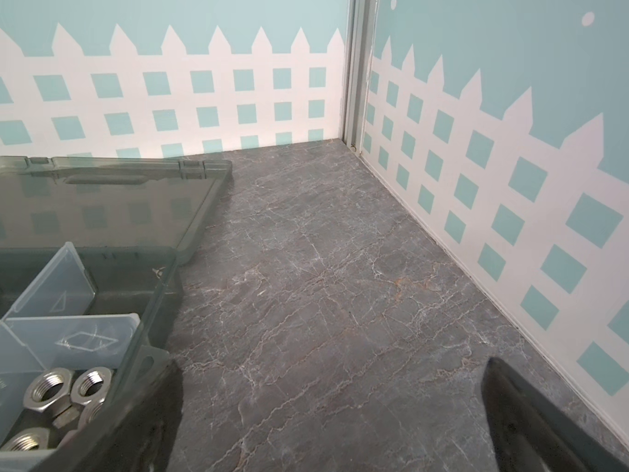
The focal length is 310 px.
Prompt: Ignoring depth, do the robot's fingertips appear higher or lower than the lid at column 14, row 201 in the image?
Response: The robot's fingertips are lower in the image.

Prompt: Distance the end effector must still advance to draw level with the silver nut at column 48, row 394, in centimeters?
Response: That'd be 6.4cm.

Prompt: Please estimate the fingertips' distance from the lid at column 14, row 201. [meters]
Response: I'd put it at 0.438m.

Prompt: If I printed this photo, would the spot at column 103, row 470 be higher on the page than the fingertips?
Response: No.

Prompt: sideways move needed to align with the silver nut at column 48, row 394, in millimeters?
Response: Should be 176mm left.

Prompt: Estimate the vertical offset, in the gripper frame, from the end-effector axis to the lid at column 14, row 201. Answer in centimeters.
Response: Move the gripper 6.7cm down.

